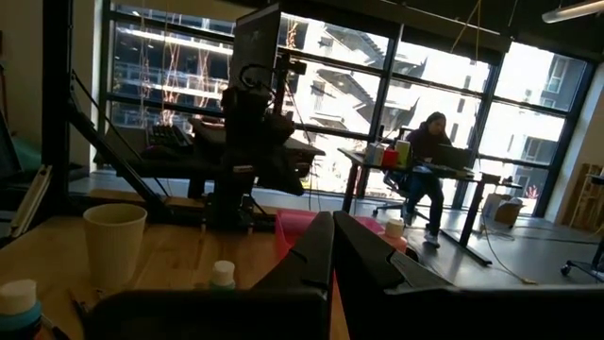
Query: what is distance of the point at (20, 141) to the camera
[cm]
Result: Around 280.3 centimeters.
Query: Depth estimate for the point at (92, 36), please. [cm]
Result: Roughly 284.3 centimeters from the viewpoint.
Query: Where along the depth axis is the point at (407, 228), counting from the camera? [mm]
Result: Depth: 3323 millimeters.
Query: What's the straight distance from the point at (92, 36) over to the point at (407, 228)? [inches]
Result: Roughly 143.2 inches.
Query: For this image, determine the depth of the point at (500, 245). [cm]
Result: Approximately 328.8 centimeters.
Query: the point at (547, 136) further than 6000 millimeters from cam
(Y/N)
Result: N
